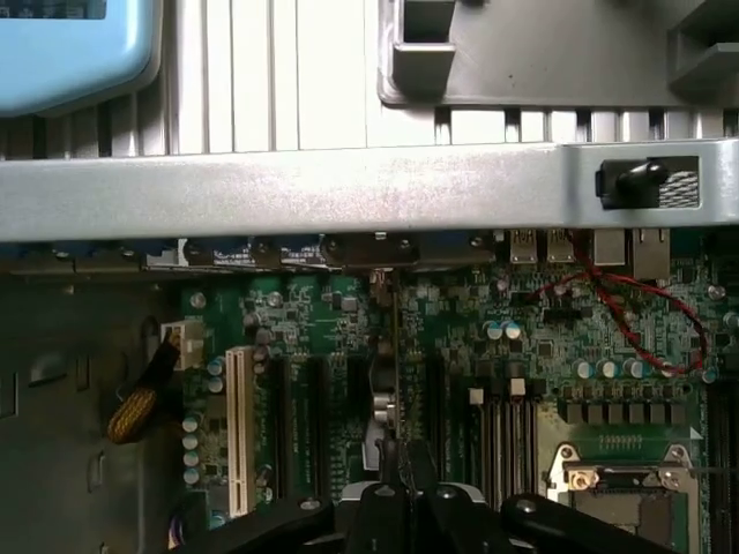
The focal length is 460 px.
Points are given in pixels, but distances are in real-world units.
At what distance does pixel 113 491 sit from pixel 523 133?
0.273m

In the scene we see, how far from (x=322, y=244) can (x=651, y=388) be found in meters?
0.200

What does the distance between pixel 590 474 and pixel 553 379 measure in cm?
5.2

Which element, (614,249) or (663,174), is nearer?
(663,174)

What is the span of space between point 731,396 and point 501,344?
118 millimetres

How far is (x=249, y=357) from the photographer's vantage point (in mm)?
237

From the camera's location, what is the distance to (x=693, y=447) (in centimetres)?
23.1

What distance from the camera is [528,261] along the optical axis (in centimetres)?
22.2

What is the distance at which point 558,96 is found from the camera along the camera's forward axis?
25.0 centimetres

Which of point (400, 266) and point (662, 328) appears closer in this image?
point (400, 266)

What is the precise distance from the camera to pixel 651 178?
7.8cm

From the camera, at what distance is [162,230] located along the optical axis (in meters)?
0.091

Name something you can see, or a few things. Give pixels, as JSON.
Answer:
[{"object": "gpu", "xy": [396, 371]}]

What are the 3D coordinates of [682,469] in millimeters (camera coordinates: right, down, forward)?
(159, 95, 228)

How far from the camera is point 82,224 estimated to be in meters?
0.092

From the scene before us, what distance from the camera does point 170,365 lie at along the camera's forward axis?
0.196 metres

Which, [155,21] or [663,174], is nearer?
[663,174]

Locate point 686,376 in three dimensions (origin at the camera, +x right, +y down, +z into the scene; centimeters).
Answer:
(16.4, 4.9, 23.2)
